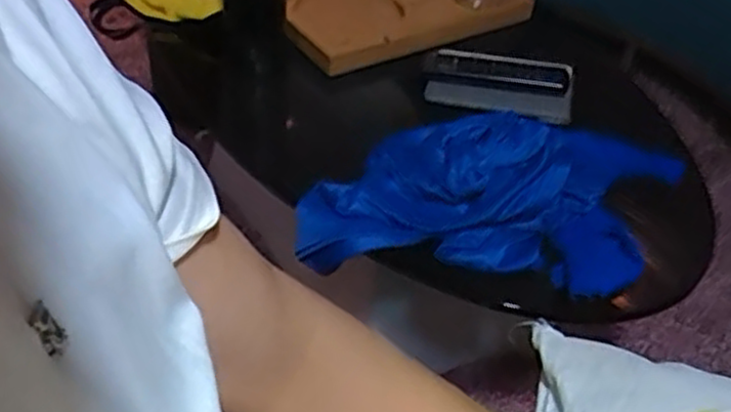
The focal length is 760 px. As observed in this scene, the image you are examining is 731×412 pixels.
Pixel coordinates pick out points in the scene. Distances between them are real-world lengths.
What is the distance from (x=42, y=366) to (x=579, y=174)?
2.322 feet

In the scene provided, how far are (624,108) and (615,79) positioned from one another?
0.228 feet

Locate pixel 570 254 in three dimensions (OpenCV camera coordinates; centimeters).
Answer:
(21.0, 5.0, 77.8)

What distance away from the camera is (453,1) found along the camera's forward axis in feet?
3.820

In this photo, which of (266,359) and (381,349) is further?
(381,349)

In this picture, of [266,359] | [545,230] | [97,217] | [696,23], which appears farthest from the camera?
[696,23]

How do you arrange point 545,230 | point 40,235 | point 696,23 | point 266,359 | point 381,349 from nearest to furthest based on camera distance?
1. point 40,235
2. point 266,359
3. point 381,349
4. point 545,230
5. point 696,23

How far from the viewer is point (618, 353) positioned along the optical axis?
54.4 centimetres

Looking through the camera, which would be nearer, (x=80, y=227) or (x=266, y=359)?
(x=80, y=227)

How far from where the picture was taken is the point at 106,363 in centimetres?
21.1

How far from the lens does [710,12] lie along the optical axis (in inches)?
58.92

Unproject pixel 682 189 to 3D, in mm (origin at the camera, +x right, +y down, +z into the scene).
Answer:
(353, -19, 846)

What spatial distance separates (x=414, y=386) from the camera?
0.386 m

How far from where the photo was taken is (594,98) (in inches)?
67.34

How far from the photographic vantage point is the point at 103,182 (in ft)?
0.752

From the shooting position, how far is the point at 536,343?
1.869 feet

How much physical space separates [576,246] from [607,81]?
99.7cm

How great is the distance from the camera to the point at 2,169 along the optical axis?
0.196 meters

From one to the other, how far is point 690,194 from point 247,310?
2.129 feet

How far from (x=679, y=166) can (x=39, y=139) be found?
787mm

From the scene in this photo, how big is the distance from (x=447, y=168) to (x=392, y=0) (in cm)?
47.1

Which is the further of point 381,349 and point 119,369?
point 381,349

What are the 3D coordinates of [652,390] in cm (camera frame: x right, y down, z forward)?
(18.8, 12.1, 49.7)
